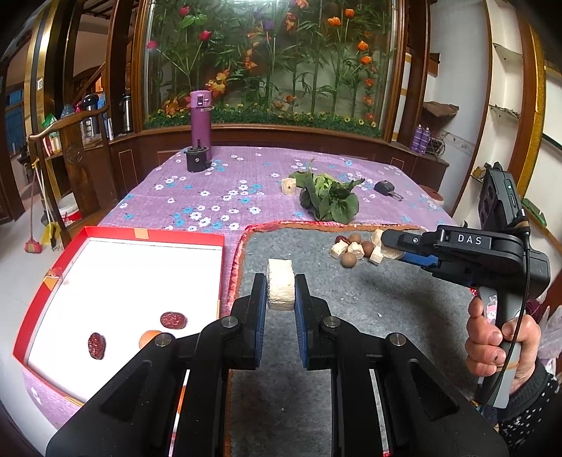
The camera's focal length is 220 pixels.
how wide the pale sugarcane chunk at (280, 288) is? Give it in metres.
About 0.014 m.
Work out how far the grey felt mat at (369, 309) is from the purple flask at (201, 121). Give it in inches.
It's about 24.7 in.
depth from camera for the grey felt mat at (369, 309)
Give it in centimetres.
Maybe 24.4 cm.
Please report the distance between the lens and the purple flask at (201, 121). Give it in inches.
About 21.9 in from the camera.
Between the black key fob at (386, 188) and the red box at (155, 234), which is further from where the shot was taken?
The black key fob, it's more distant.
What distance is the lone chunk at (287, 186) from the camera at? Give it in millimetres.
About 475 mm.
